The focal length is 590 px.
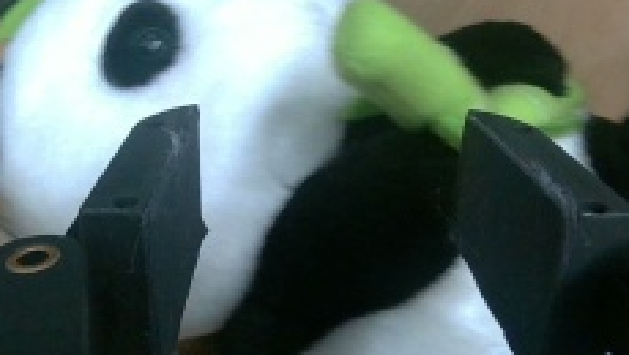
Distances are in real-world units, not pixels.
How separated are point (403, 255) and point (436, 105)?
31 millimetres

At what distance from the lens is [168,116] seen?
3.94 inches

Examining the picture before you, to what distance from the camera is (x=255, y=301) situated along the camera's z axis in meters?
0.132

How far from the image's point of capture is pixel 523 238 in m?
0.087

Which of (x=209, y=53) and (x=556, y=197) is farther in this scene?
(x=209, y=53)

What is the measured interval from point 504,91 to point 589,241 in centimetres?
9.4

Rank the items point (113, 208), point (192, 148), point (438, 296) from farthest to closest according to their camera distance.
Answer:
point (438, 296)
point (192, 148)
point (113, 208)

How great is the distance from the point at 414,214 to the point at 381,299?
27mm

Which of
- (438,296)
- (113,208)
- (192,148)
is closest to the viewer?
(113,208)

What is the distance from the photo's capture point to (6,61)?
14.5 cm

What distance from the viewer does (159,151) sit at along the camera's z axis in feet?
0.286

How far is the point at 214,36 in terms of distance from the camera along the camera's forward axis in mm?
139

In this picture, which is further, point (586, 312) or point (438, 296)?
point (438, 296)

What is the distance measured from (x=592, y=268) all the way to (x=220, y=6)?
0.103 metres

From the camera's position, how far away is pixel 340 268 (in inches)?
5.19

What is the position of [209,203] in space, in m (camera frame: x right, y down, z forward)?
(-0.023, 0.005, 0.126)

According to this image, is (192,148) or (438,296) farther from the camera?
(438,296)

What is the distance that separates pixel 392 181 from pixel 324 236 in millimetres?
24

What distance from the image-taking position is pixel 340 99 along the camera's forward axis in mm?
137

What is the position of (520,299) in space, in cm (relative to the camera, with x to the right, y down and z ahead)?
(2.9, 1.7, 8.8)

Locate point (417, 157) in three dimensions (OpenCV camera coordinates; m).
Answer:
(0.020, -0.004, 0.116)

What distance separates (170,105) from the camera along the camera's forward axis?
0.434 ft
